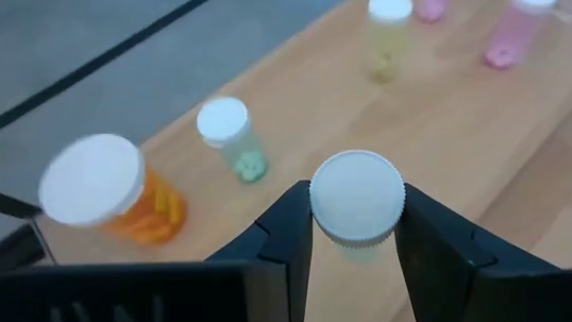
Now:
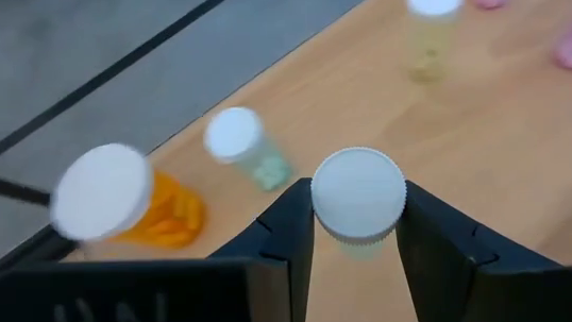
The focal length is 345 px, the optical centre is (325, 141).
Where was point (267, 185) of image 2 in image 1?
[247, 177]
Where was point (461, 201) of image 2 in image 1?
[421, 179]
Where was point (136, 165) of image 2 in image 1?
[130, 154]
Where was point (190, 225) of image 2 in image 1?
[172, 219]
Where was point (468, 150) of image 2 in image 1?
[423, 137]
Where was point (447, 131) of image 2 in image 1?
[404, 122]
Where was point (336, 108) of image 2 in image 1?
[306, 107]
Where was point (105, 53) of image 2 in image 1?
[33, 78]
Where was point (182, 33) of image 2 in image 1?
[123, 57]
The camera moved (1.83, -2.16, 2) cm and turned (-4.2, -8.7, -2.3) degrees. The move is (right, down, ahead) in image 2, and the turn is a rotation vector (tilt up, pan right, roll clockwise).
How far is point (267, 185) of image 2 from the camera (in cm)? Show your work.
Match in image 1: (247, 177)
Lens distortion: small
With the camera's turn undone = (247, 177) rotated by (4.2, 8.7, 2.3) degrees = (300, 149)
Shift in y = 149 - 185 = -36 px
Pixels from centre = 149 - 141 = 8 px
Depth = (focal length × move down - pixels from centre × move ahead) / shift = (345 × (-2.16) - 8 × 2) / (-36) = (-745.2 - 16) / (-36) = -761.2 / (-36) = 21.1 cm
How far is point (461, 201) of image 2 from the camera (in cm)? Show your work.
Match in image 1: (421, 179)
Lens distortion: small
With the camera's turn undone = (421, 179) rotated by (4.2, 8.7, 2.3) degrees = (478, 160)
Shift in y = 160 - 201 = -41 px
Pixels from centre = 160 - 141 = 19 px
Depth = (focal length × move down - pixels from centre × move ahead) / shift = (345 × (-2.16) - 19 × 2) / (-41) = (-745.2 - 38) / (-41) = -783.2 / (-41) = 19.1 cm
